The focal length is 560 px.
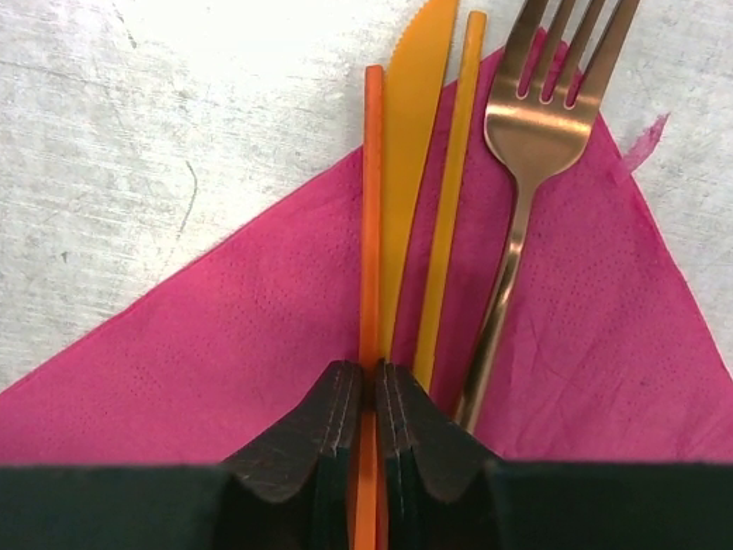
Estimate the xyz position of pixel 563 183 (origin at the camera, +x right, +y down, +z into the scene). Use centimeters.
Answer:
(5.0, -2.3, 14.0)

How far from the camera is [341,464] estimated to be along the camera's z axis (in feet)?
0.274

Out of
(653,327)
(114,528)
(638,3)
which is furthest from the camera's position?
(653,327)

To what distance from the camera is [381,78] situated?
0.436ft

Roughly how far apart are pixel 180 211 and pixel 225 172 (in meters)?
0.016

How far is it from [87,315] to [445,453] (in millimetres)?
115

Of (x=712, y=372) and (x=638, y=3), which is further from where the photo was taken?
(x=712, y=372)

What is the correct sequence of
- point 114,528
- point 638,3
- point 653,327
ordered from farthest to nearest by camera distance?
point 653,327 → point 638,3 → point 114,528

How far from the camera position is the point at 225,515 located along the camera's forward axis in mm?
33

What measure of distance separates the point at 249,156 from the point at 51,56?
0.052m

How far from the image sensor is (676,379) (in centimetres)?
15.5

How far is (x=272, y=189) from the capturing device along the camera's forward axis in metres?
0.143

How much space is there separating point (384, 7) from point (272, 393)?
0.105 m

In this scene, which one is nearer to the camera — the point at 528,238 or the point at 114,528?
the point at 114,528

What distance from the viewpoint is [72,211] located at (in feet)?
0.475

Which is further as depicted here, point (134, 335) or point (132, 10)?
point (134, 335)

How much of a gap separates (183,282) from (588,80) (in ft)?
0.372

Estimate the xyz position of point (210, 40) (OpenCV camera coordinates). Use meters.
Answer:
(-0.037, -0.056, 0.133)

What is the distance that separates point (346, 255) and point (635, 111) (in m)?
0.080

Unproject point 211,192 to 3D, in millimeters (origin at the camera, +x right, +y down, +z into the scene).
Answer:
(-40, -21, 143)

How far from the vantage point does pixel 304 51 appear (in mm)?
133

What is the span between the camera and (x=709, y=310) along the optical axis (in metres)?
0.152

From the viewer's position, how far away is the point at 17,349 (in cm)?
15.6
